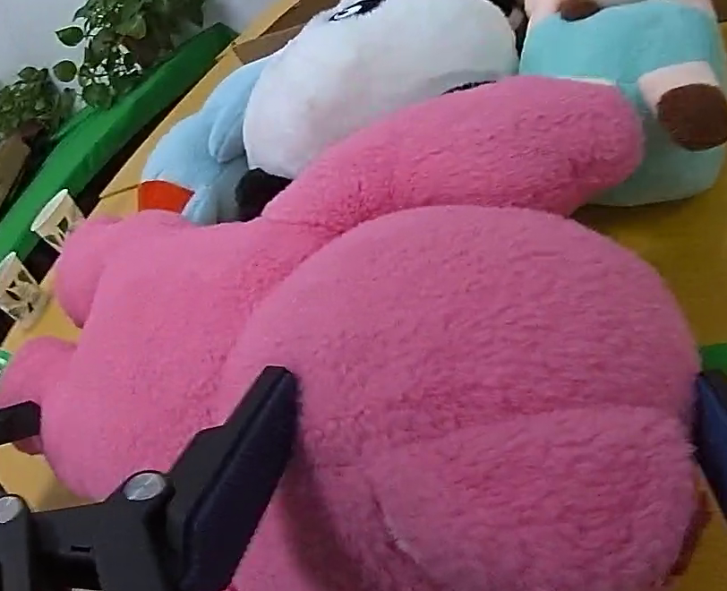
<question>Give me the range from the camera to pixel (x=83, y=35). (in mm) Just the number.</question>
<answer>1280</answer>
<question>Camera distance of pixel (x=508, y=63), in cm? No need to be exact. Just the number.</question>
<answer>22</answer>
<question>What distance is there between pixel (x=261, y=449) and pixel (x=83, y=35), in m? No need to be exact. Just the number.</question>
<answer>1.59</answer>
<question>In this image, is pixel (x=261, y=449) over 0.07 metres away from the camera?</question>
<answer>yes</answer>
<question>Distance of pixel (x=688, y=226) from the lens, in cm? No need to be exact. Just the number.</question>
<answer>21</answer>
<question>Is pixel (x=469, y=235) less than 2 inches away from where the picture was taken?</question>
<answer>no</answer>
